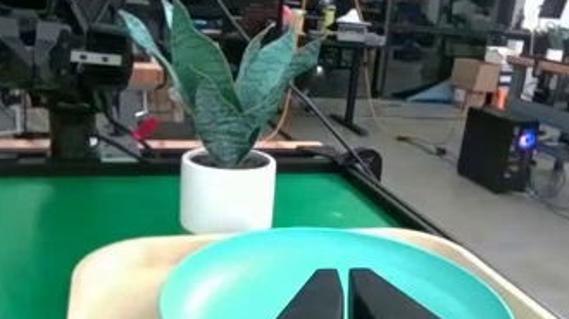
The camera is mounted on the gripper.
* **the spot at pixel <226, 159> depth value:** 57.5 centimeters
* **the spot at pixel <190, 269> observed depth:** 43.0 centimeters
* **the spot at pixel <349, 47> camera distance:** 478.7 centimeters
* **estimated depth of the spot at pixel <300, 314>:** 8.3 centimeters
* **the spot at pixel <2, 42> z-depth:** 48.7 centimeters
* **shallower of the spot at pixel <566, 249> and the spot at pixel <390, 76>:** the spot at pixel <566, 249>
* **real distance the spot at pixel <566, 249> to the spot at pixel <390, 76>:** 303.1 centimeters
